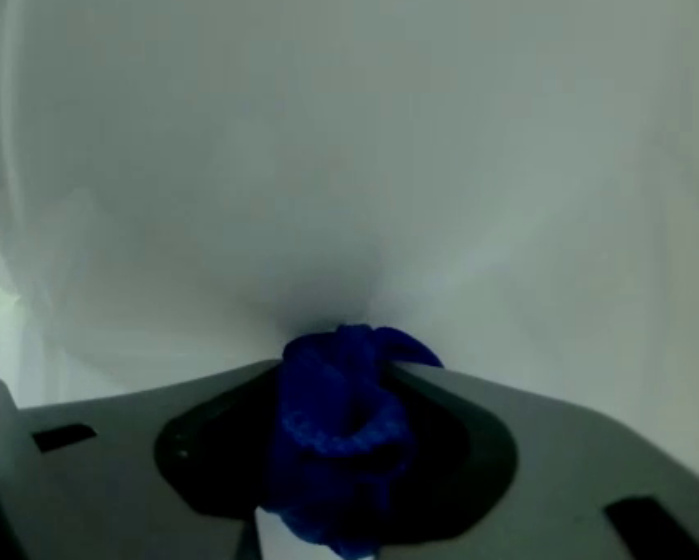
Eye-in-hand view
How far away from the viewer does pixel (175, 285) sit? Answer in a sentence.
By my estimate, pixel (175, 285) is 9.1 centimeters from the camera.
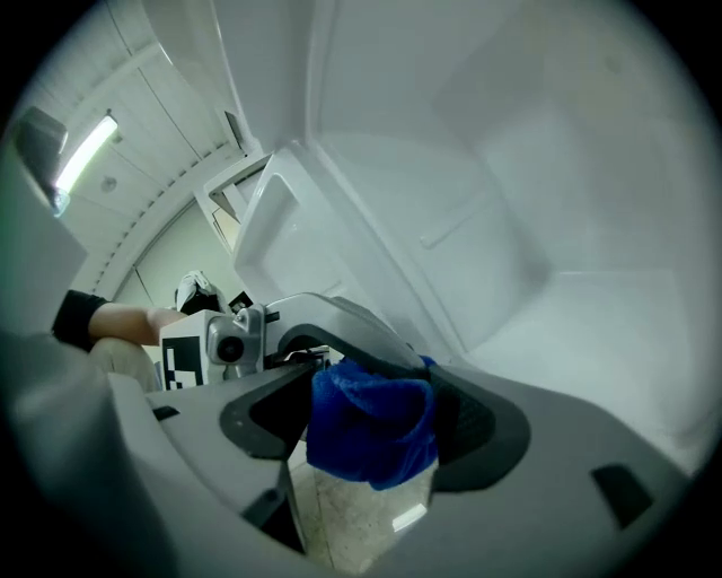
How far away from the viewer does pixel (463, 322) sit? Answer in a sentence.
By my estimate, pixel (463, 322) is 16.7 centimeters from the camera.
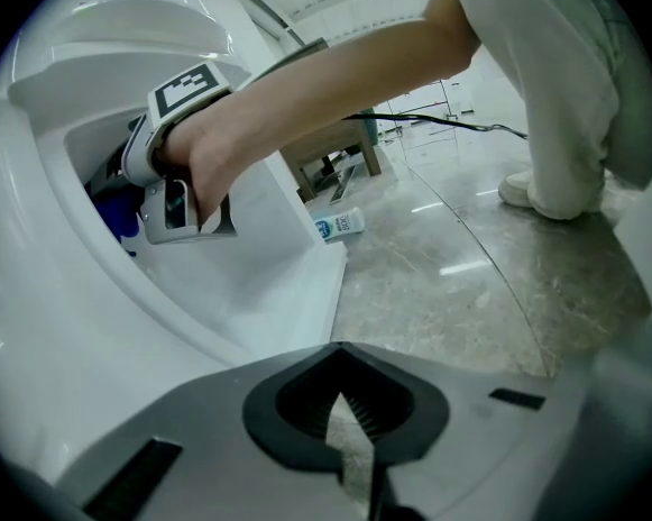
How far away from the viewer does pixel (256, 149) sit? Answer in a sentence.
By my estimate, pixel (256, 149) is 9.6 centimeters from the camera.
